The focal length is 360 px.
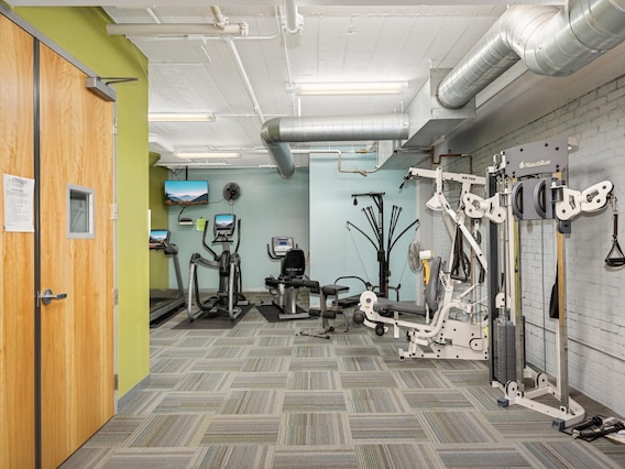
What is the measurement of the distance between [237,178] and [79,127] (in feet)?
21.0

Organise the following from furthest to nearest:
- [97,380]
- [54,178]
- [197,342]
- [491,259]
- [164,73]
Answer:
[197,342] → [164,73] → [491,259] → [97,380] → [54,178]

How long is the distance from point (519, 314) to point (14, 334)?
336 centimetres

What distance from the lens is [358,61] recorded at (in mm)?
3593

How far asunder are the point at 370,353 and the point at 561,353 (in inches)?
77.9

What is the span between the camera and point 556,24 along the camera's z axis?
203 cm

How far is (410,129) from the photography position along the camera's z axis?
4.41 metres

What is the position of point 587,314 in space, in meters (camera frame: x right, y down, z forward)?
(2.26, 0.66, 2.95)

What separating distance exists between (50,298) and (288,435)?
1.73 meters

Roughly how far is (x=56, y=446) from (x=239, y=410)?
119 centimetres

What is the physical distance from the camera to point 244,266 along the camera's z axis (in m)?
8.64

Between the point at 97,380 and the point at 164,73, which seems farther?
the point at 164,73

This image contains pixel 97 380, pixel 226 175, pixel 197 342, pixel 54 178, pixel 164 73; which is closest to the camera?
pixel 54 178

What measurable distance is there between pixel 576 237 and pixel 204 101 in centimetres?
435

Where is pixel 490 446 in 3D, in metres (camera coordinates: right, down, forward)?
(1.16, 1.38, 2.35)

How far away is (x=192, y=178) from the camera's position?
8.79 m

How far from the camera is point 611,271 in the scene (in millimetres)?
2710

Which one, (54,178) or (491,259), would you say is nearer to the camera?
(54,178)

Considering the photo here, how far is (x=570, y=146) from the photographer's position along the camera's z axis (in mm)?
2689

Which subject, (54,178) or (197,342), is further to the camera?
(197,342)

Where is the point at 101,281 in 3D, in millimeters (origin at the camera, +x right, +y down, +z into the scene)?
(-1520, 338, 2613)

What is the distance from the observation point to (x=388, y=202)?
6.92 meters

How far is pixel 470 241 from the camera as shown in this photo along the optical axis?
3580 millimetres
